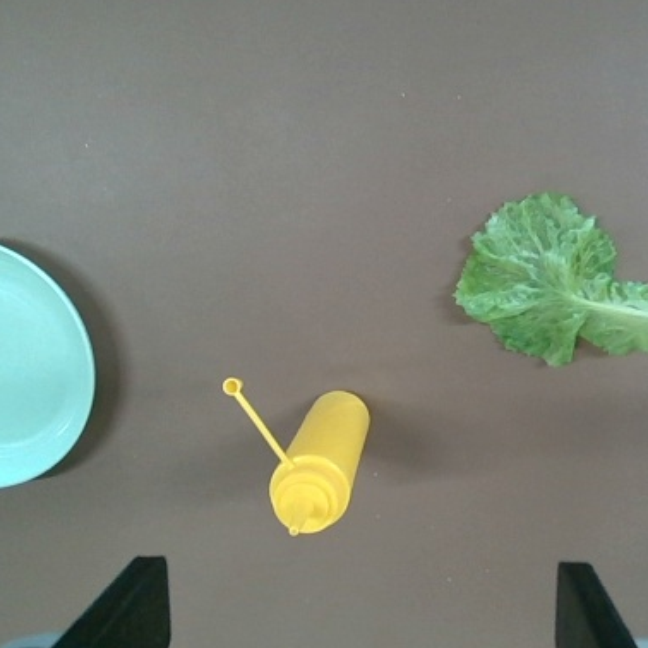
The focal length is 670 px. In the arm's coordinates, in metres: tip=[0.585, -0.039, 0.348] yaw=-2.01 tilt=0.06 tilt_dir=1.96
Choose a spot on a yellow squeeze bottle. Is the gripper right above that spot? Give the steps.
Yellow squeeze bottle: pixel (318, 465)
Going straight down, the gripper lands at: (413, 338)
Offset right in the image ≈ -0.051 m
Offset up in the image ≈ -0.051 m
Image right, in the arm's axes = (cos(yaw), sin(yaw)) = (cos(-2.01), sin(-2.01)) = (-0.425, -0.905)
Image up, in the arm's axes = (-sin(yaw), cos(yaw)) = (0.905, -0.425)
Move = offset right * image right + offset up * image up = -0.051 * (-0.425, -0.905) + (-0.051) * (0.905, -0.425) = (-0.024, 0.068) m
Target = tip + move = (0.585, -0.039) + (-0.024, 0.068) = (0.561, 0.029) m
Distance to move = sqrt((-0.024)^2 + 0.068^2) = 0.072 m
Lined up (within 0.02 m)? 0.072 >= 0.02, so no
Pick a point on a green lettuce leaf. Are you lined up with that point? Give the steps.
Green lettuce leaf: pixel (539, 282)
Going straight down, the gripper lands at: (413, 338)
Offset right in the image ≈ 0.093 m
Offset up in the image ≈ 0.045 m
Image right, in the arm's axes = (cos(yaw), sin(yaw)) = (cos(-2.01), sin(-2.01)) = (-0.425, -0.905)
Image up, in the arm's axes = (-sin(yaw), cos(yaw)) = (0.905, -0.425)
Move = offset right * image right + offset up * image up = 0.093 * (-0.425, -0.905) + 0.045 * (0.905, -0.425) = (0.001, -0.103) m
Target = tip + move = (0.585, -0.039) + (0.001, -0.103) = (0.586, -0.142) m
Distance to move = sqrt(0.001^2 + (-0.103)^2) = 0.103 m
Lined up (within 0.02 m)? 0.103 >= 0.02, so no
